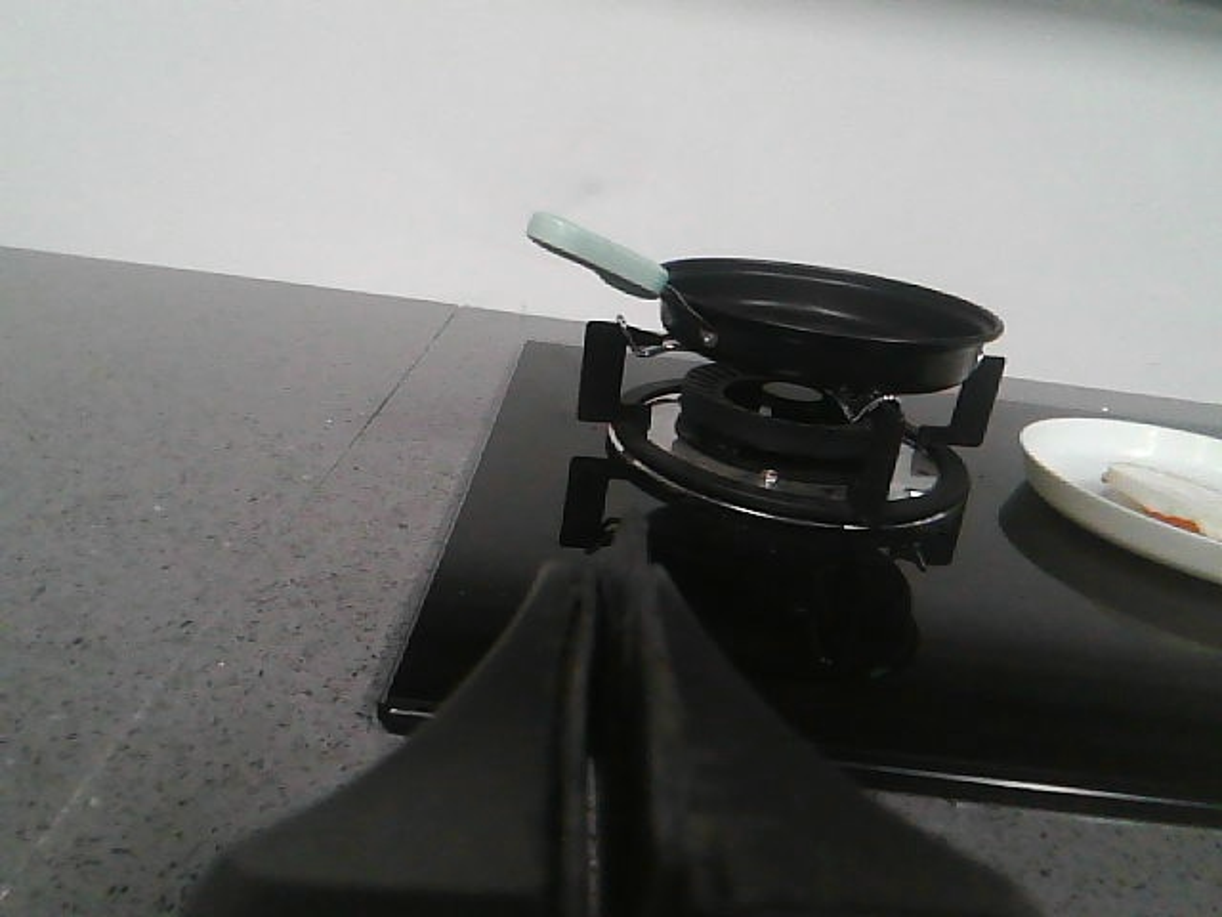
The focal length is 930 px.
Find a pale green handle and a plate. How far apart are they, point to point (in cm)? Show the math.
Pale green handle: at (631, 272), depth ≈ 37.0 cm
Plate: at (1066, 449), depth ≈ 49.7 cm
Difference across the image ≈ 24.3 cm
Depth difference = 49.7 − 37.0 = 12.7 cm
Total distance = √(difference across the image² + depth difference²) = √(24.3² + 12.7²) = 27.4 cm
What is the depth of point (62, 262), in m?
0.69
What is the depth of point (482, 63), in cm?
67.0
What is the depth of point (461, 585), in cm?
31.7
